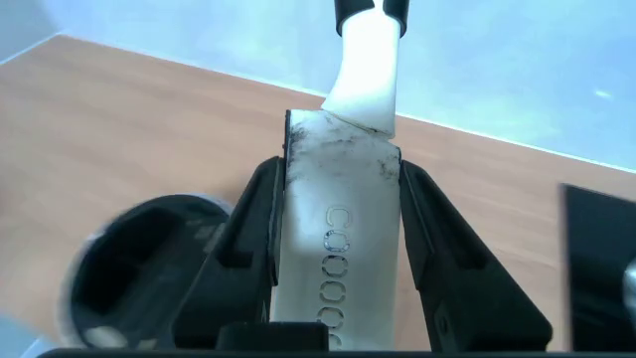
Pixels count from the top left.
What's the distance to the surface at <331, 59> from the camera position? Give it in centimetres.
Its depth is about 61.9 centimetres.
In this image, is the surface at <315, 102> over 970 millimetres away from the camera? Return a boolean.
false
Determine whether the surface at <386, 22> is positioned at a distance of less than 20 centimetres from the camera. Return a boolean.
true
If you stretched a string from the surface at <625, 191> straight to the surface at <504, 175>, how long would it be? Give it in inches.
About 7.5 inches, straight-line.
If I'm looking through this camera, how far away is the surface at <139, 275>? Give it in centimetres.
The depth is 27.8 centimetres.
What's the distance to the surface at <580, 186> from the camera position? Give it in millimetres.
Somewhere near 553 millimetres.
